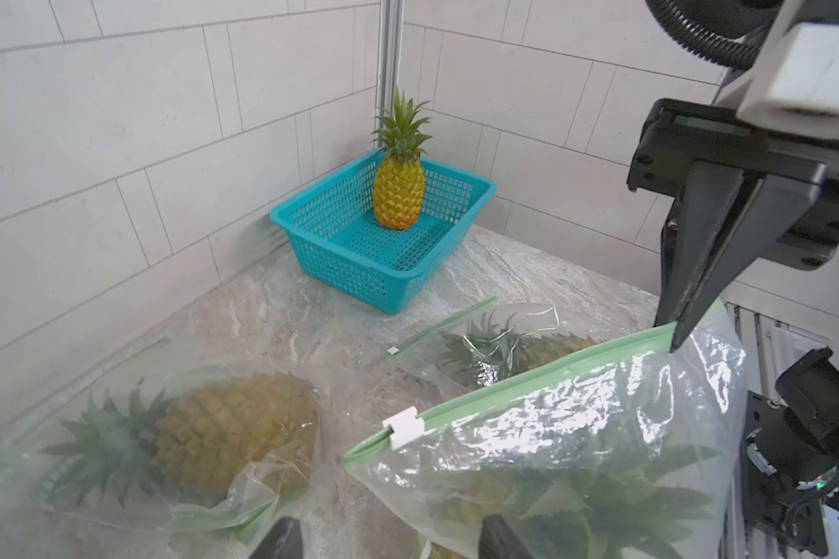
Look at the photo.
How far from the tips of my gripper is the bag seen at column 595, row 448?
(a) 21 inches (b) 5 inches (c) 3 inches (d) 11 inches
(b) 5 inches

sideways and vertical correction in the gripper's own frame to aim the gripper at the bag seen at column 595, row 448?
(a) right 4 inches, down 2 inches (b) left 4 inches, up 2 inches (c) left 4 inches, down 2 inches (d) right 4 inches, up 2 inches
(a) right 4 inches, down 2 inches

